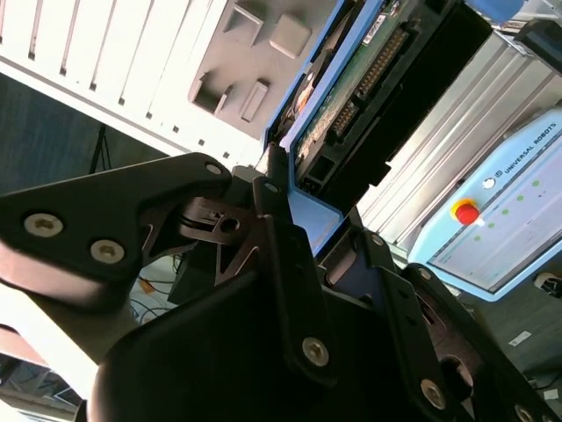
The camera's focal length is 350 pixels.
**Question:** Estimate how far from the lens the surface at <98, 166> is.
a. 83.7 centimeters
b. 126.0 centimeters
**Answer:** b

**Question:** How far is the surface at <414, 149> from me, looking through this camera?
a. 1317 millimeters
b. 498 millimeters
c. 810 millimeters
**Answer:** b

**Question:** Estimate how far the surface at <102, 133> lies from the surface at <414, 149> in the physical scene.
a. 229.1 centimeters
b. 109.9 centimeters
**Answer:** b

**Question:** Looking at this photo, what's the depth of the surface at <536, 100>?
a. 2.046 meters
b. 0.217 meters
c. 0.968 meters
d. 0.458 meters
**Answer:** d

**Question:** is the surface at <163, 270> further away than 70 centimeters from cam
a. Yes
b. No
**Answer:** a

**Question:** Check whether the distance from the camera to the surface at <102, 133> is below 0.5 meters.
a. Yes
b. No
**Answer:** b

